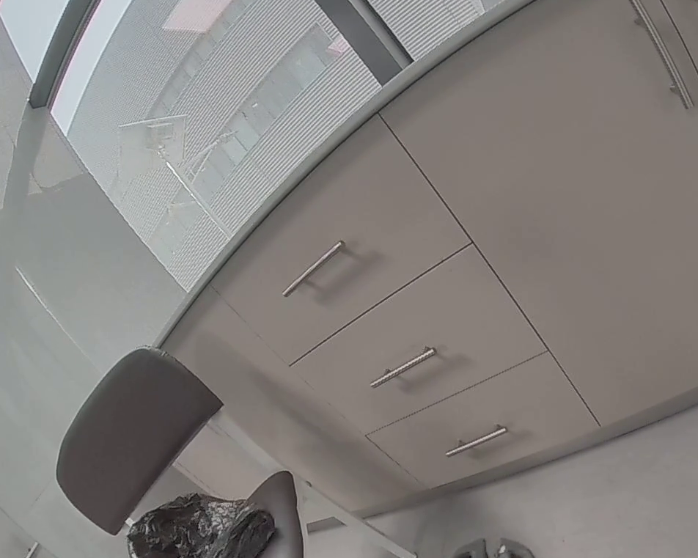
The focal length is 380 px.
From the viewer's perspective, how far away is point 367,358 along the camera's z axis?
0.692 meters

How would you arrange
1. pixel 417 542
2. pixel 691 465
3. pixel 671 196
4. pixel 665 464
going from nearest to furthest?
pixel 671 196, pixel 691 465, pixel 665 464, pixel 417 542

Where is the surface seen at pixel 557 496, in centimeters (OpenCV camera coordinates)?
(41.8, 46.1, 63.2)

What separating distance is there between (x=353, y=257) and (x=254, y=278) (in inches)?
7.85

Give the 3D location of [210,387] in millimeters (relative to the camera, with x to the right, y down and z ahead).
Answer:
(-339, 243, 908)

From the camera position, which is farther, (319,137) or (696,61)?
(319,137)

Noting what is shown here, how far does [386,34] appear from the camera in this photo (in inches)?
34.06

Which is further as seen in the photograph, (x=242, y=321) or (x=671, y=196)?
(x=242, y=321)

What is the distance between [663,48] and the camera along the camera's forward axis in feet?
1.044

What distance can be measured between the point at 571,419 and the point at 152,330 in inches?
56.66

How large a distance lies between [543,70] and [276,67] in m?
0.807

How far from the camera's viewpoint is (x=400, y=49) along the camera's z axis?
2.870ft

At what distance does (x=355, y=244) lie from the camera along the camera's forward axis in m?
0.597

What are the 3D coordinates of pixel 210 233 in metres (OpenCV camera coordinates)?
(-0.480, -0.160, 1.360)

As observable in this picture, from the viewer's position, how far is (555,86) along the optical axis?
39.8cm

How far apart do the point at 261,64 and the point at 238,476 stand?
1.146 metres

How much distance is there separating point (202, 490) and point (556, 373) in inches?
49.38

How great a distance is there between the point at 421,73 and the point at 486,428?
62.0 cm

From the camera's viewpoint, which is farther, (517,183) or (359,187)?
(359,187)

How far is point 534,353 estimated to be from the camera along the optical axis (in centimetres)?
56.1

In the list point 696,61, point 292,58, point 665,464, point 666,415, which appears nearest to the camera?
point 696,61

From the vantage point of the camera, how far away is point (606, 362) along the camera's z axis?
1.685ft

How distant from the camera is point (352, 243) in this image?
1.969ft
